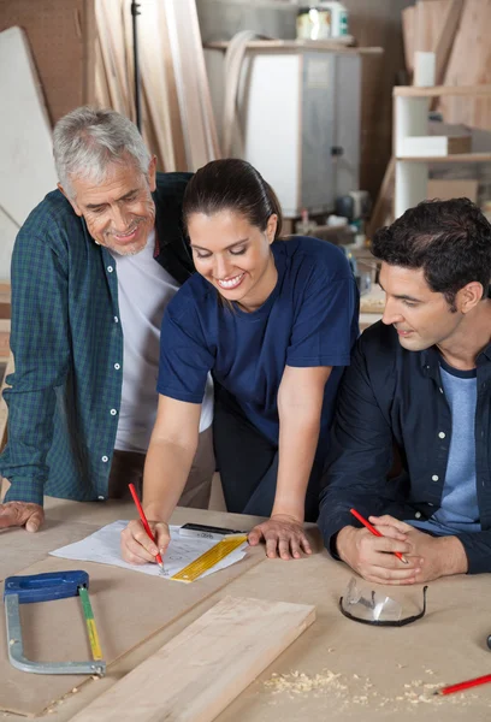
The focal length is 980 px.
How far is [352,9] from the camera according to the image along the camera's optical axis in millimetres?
7238

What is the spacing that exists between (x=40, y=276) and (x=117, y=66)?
3.13m

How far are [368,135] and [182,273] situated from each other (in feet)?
18.3

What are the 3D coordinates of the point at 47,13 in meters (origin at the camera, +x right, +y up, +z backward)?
(-0.66, 1.15, -3.25)

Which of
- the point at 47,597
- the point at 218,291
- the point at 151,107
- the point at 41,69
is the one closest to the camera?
the point at 47,597

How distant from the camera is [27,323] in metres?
2.17

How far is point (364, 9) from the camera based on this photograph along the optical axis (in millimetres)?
7352

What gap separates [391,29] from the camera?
25.2ft

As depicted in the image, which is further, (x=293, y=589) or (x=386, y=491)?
(x=386, y=491)

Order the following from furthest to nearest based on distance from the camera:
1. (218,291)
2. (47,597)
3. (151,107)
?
(151,107), (218,291), (47,597)

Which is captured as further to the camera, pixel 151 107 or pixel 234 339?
pixel 151 107

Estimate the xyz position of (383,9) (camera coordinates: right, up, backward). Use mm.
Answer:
(1065, 2721, -7562)

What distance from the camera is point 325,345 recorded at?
2037mm

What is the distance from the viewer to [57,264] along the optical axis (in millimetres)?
2186

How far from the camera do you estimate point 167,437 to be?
2090 mm

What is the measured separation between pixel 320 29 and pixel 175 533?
5.22m

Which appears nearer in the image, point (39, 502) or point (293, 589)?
point (293, 589)

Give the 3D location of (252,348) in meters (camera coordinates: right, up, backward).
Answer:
(0.01, 0.03, -2.12)

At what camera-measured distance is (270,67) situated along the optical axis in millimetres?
5914

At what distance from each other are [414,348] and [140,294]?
78 centimetres

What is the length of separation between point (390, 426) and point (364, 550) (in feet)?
1.09

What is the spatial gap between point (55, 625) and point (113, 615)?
96mm

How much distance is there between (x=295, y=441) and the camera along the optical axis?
6.70ft
